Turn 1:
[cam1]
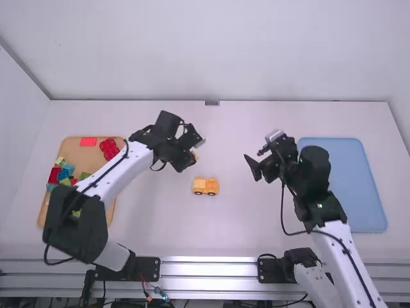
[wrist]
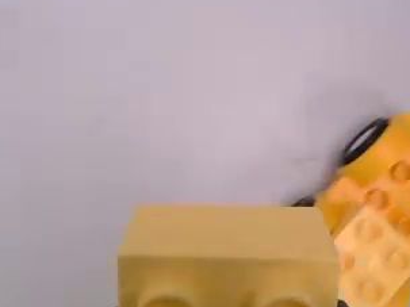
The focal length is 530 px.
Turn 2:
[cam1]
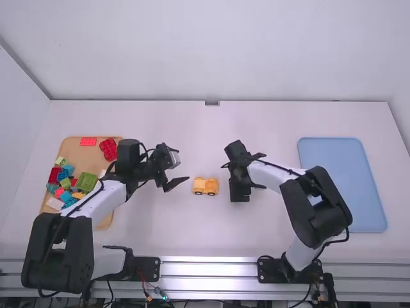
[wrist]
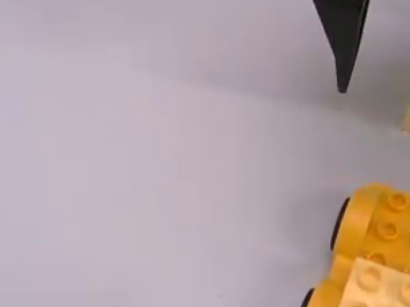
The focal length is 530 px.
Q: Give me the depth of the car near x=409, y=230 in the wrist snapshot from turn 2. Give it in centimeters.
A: Approximately 22.9 centimetres.
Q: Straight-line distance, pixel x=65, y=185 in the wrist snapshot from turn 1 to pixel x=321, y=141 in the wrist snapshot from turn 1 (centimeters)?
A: Approximately 11.7 centimetres.
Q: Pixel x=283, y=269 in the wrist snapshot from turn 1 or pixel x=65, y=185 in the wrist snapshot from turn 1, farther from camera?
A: Pixel x=65, y=185 in the wrist snapshot from turn 1.
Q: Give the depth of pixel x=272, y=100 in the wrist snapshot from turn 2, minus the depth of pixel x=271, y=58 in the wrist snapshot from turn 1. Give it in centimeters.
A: 7.1 centimetres.
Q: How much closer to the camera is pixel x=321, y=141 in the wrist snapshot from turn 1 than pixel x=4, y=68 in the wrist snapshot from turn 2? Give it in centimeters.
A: 13.3 centimetres.
